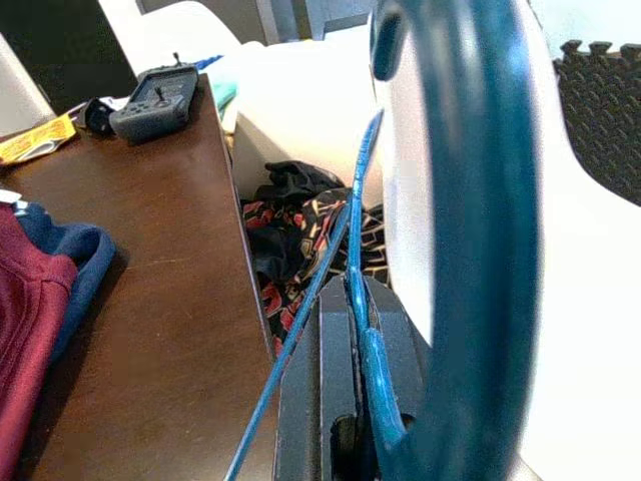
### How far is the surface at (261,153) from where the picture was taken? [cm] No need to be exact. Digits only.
78

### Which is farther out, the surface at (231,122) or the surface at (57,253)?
surface at (231,122)

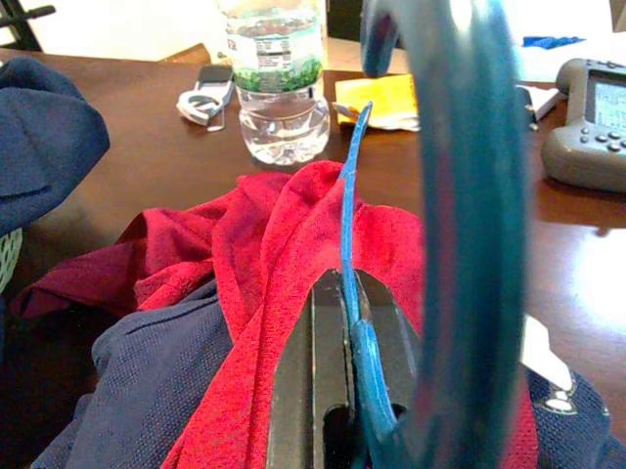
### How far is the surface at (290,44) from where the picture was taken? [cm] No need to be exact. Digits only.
29

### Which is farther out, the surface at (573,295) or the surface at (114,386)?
surface at (573,295)

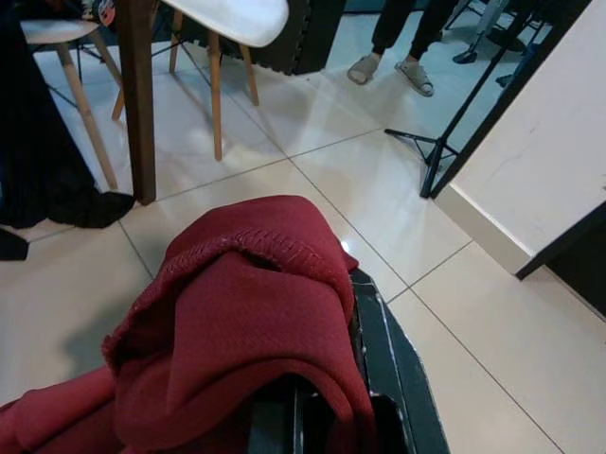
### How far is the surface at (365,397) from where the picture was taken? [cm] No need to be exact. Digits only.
6

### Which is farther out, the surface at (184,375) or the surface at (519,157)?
surface at (519,157)

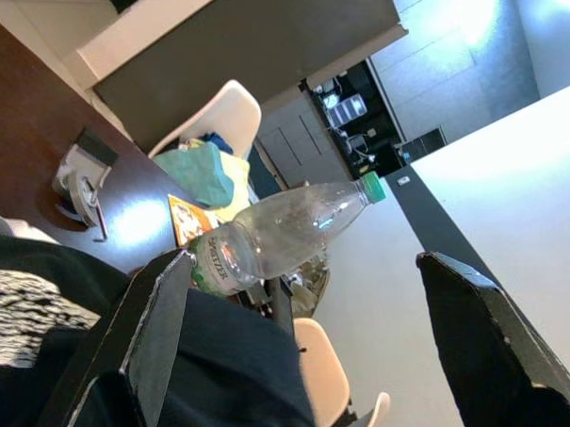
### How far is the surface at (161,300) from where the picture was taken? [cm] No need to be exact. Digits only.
8

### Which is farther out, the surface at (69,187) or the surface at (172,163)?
surface at (172,163)

